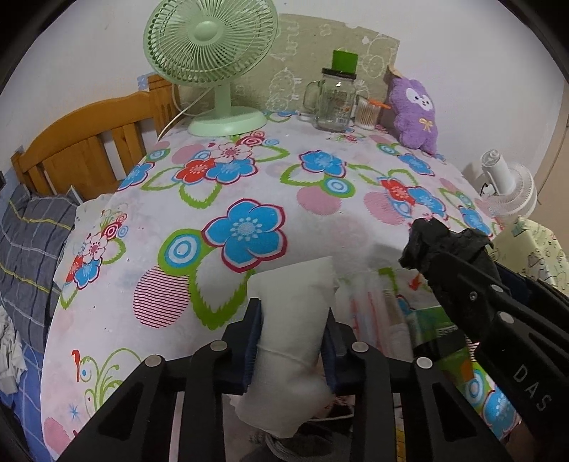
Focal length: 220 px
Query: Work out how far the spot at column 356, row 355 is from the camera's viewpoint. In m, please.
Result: I'd estimate 0.072 m.
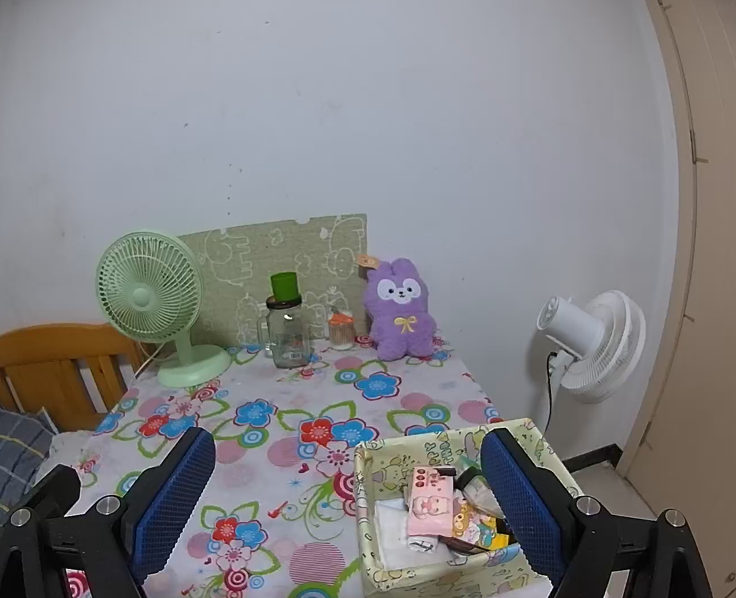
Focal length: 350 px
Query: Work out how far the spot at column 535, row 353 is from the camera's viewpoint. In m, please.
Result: I'd estimate 0.917 m.
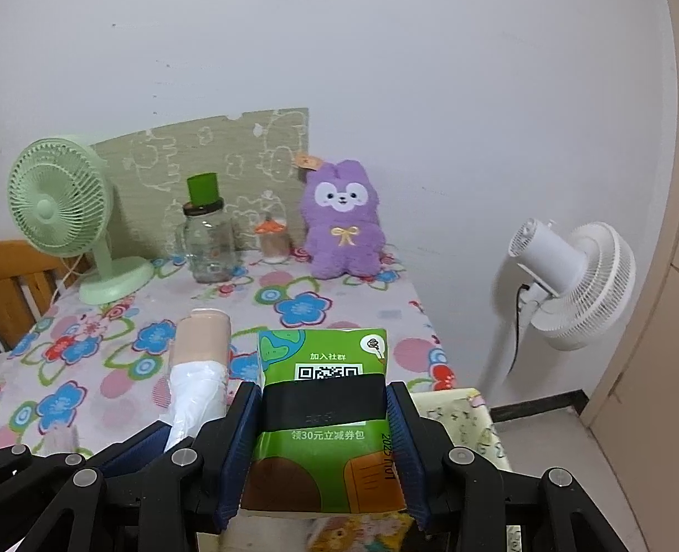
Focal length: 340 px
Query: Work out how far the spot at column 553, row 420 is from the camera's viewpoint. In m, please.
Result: I'd estimate 1.081 m.
